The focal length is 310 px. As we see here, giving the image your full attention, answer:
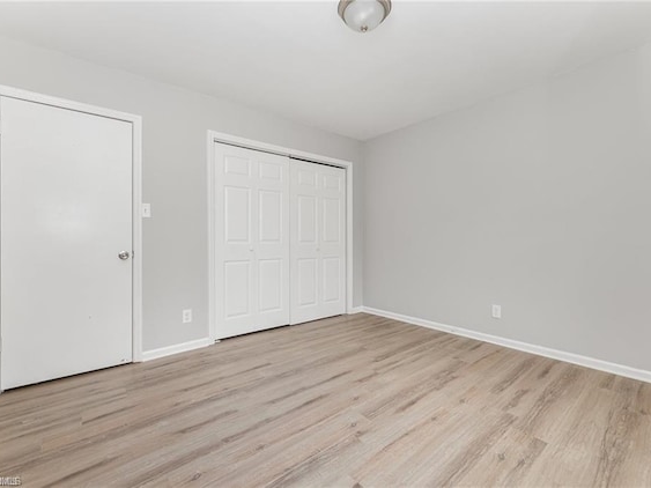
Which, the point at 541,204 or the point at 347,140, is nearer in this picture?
the point at 541,204

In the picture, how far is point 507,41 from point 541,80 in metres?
0.84

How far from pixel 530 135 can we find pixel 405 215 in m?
1.58

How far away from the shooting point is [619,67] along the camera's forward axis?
2303 mm

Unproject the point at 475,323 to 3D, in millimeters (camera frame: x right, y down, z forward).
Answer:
(1623, 852, 3218)

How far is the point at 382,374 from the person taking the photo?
7.89 ft

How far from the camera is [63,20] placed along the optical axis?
211 cm

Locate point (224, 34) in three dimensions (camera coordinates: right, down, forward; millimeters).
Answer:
(-706, -1484, 2197)

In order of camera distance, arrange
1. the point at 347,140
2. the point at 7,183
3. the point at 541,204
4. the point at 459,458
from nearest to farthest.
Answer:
1. the point at 459,458
2. the point at 7,183
3. the point at 541,204
4. the point at 347,140

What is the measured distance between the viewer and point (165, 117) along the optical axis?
290 cm

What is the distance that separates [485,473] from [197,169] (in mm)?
3163

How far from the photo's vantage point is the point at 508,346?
294cm

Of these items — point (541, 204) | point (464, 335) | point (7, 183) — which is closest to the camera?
point (7, 183)

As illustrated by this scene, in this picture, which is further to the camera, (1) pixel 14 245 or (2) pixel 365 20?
(1) pixel 14 245

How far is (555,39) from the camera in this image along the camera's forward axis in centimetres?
215

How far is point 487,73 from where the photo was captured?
8.57 feet

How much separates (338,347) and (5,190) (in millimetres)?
2864

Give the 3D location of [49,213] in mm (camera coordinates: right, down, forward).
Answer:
(-2065, -230, 2390)

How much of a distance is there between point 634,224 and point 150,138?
4049 mm

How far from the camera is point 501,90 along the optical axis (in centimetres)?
291

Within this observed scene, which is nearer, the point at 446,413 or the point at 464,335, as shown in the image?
the point at 446,413

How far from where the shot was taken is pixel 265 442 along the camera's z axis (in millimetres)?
1632

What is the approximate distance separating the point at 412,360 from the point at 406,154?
2536 millimetres
